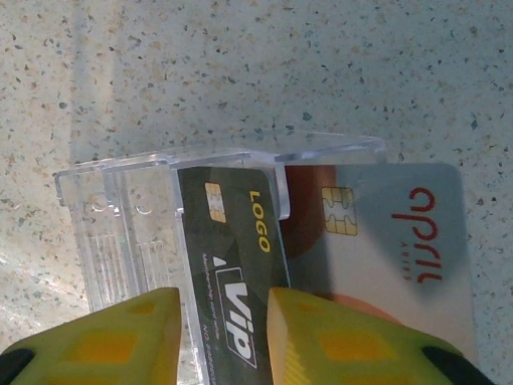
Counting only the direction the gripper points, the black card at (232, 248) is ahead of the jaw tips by 1.7cm.
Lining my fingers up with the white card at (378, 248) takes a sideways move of 3.2cm to the right.
